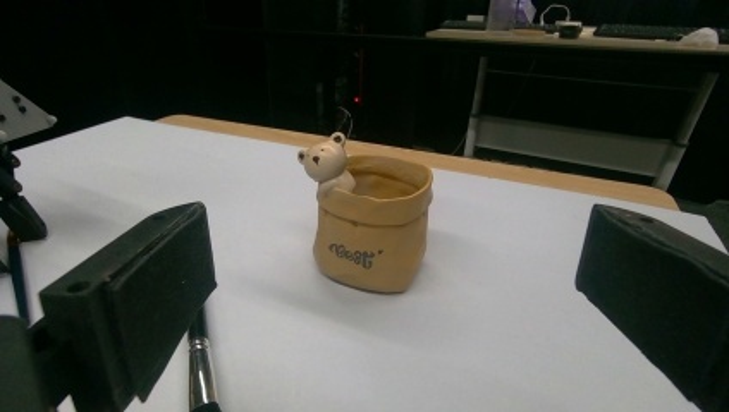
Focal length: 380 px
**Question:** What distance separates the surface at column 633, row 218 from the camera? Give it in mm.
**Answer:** Approximately 79 mm.

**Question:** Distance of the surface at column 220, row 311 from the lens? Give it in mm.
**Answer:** Approximately 251 mm.

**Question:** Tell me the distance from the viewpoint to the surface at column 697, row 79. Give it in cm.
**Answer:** Approximately 124.8 cm.

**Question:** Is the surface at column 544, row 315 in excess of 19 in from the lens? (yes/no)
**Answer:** No.

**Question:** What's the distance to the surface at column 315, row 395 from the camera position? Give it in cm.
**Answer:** Approximately 19.8 cm.

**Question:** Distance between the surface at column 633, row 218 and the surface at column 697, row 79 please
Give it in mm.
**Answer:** Approximately 1635 mm.

